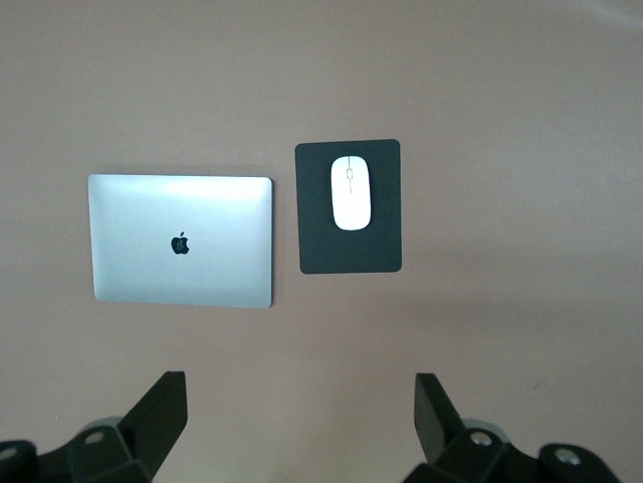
From the lens, the white mouse at column 349, row 171 is about 0.594 m away.
Tip to tip, the white mouse at column 349, row 171 measures about 0.112 m.
Side to side, the width of the white mouse at column 349, row 171 is about 0.058 m.
